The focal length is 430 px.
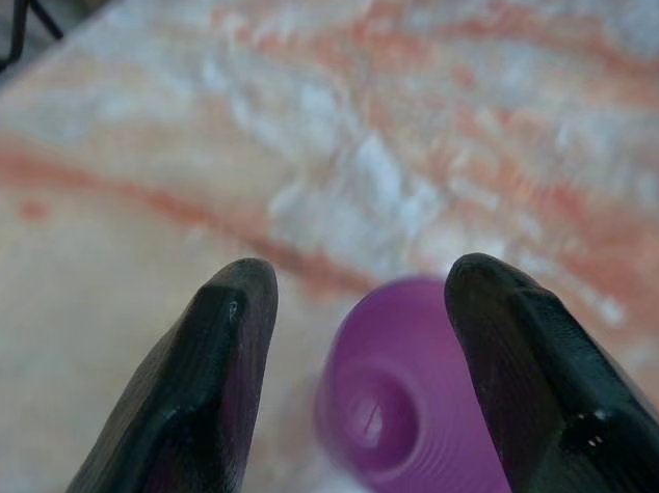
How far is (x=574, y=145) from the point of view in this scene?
1.029ft

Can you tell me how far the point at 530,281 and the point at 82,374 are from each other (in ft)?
0.568

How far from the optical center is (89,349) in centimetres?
17.7

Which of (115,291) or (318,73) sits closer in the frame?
(115,291)

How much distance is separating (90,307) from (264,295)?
0.437 ft

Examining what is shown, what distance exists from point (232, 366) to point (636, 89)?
44.5 centimetres

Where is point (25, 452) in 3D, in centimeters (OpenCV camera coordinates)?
(-11.3, 7.6, 15.6)

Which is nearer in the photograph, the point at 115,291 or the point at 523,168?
the point at 115,291

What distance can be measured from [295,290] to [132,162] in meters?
0.113

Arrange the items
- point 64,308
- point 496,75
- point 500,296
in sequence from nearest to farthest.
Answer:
point 500,296, point 64,308, point 496,75

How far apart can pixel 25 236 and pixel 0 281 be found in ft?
0.078

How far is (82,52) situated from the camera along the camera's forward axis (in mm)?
256

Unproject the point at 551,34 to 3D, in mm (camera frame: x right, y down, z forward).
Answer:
(204, -195, 381)

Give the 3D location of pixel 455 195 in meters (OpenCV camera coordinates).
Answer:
(0.080, -0.032, 0.266)

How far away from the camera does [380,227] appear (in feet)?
0.791

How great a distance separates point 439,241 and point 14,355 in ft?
0.693

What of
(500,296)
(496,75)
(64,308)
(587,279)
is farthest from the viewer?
(496,75)

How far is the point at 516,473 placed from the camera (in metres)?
0.073

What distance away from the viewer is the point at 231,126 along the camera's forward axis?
10.00 inches

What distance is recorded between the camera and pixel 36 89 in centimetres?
23.5

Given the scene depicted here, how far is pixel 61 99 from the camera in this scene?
23.6cm

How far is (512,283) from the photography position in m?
0.080

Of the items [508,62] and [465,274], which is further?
[508,62]
